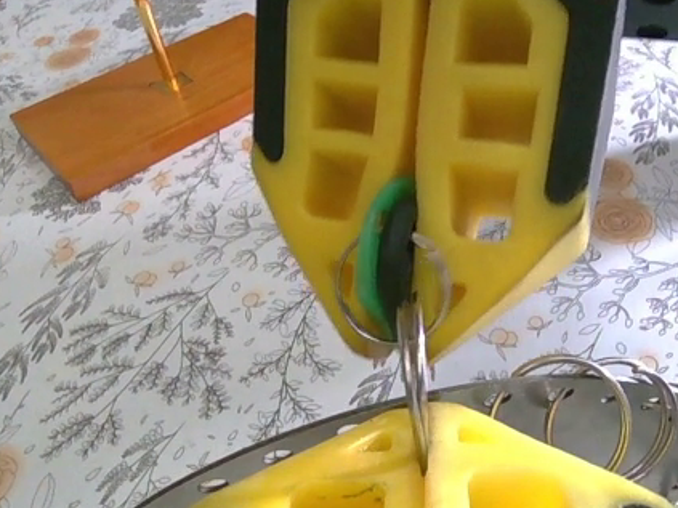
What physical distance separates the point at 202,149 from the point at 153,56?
0.410 feet

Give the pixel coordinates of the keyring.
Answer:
(414, 362)

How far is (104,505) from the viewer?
0.279 metres

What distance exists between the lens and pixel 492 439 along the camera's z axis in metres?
0.080

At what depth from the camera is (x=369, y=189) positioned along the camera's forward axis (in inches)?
3.72

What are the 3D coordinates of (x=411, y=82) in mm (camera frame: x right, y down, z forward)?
(10, -25, 89)

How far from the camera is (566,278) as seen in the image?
0.317m

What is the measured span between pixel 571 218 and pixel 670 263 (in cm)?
26.9

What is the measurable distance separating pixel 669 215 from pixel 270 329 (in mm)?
229

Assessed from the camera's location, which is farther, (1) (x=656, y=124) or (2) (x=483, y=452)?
(1) (x=656, y=124)

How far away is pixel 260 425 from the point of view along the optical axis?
0.291 m

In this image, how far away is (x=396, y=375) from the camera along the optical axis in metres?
0.296

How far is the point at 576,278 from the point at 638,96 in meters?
0.182

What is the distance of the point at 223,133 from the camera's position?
460 mm

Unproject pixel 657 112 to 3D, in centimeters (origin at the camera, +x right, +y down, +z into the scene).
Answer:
(21.8, -9.6, 39.9)

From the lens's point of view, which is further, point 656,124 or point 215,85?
point 215,85

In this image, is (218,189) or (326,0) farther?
(218,189)

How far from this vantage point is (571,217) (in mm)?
83
